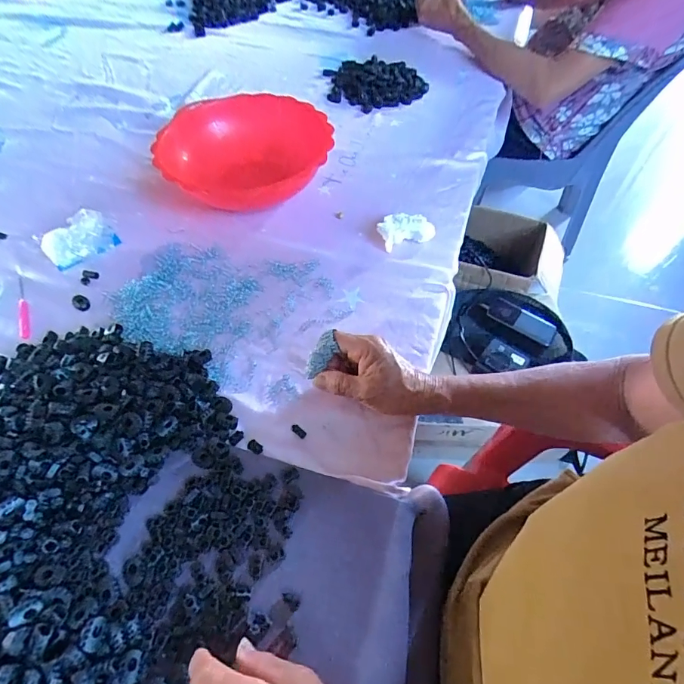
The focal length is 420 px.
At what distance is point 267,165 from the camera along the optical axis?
2.187 ft

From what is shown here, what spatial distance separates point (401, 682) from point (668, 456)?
0.254 meters

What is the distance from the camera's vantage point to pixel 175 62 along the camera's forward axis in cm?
89.9

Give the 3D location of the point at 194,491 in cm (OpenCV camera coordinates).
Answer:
(-13.2, 13.3, 37.5)

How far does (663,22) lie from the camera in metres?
0.623

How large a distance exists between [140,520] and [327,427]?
0.599 feet

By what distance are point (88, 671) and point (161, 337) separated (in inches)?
11.82

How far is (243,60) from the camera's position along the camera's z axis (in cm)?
87.8

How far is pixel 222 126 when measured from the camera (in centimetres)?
63.7

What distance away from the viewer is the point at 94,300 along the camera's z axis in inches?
20.48

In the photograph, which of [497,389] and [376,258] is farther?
[376,258]

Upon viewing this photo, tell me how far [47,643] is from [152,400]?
195 millimetres

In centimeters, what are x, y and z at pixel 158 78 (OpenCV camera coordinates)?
(-38.4, -54.9, 87.9)

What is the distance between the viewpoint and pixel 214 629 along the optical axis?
31.8 cm

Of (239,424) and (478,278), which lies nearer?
(239,424)

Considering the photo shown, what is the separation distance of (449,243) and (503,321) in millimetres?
335

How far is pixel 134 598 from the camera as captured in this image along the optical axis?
330mm

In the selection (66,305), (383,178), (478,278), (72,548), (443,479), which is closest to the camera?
(72,548)

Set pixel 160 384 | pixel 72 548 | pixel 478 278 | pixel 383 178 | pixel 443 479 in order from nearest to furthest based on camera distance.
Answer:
pixel 72 548 < pixel 160 384 < pixel 443 479 < pixel 383 178 < pixel 478 278

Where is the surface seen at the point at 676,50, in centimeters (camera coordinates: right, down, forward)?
(54.0, -47.1, 68.0)

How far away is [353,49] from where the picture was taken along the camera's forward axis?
906 mm

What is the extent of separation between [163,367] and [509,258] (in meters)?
0.927

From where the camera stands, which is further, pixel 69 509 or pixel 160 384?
pixel 160 384
